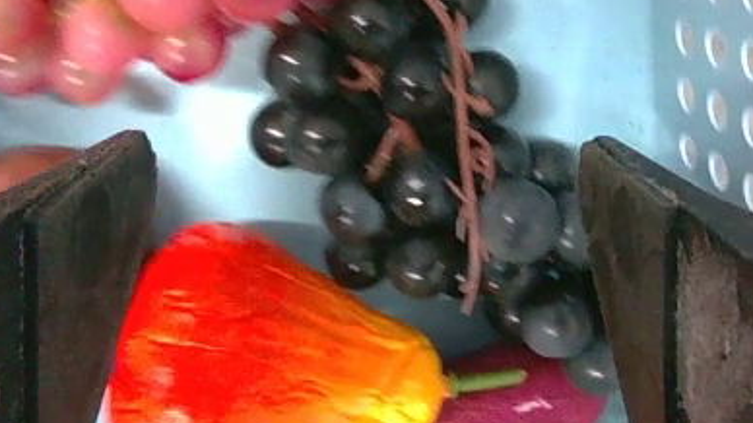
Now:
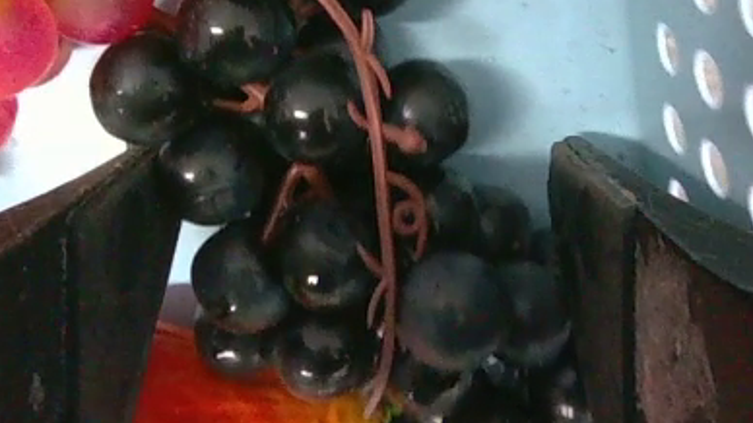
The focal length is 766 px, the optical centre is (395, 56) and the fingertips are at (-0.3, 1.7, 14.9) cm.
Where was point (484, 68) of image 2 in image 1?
[536, 66]
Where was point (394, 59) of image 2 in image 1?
[470, 55]
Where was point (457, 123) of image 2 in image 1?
[514, 94]
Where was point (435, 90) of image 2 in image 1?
[501, 72]
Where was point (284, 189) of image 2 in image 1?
[384, 145]
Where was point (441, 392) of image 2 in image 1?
[515, 281]
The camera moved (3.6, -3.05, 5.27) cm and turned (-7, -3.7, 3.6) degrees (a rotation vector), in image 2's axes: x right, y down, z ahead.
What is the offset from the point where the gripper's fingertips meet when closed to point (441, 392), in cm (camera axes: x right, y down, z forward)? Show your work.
In image 1: (515, 281)
Lens distortion: small
With the camera's turn undone = (515, 281) rotated by (7, 3.7, -3.6) degrees = (573, 175)
Parallax in y = 175 - 392 = -217 px
Pixels from centre = 175 - 56 = 119 px
Depth = (focal length * move down - pixels from centre * move ahead) / parallax = (766 * (-3.05) - 119 * 5.27) / (-217) = (-2336.3 - 627.13) / (-217) = -2963.43 / (-217) = 13.7 cm
Right of the camera = (x - centre x) * depth / focal length = (441 - 395) * 13.7 / 766 = 0.8 cm
Down from the camera = (y - centre y) * depth / focal length = (392 - 56) * 13.7 / 766 = 6.0 cm
Offset = (right, down, depth) - fingertips = (0.8, 6.0, 13.7) - (-0.3, 1.7, 14.9) = (1.1, 4.3, -1.2) cm
Between the fingers? no
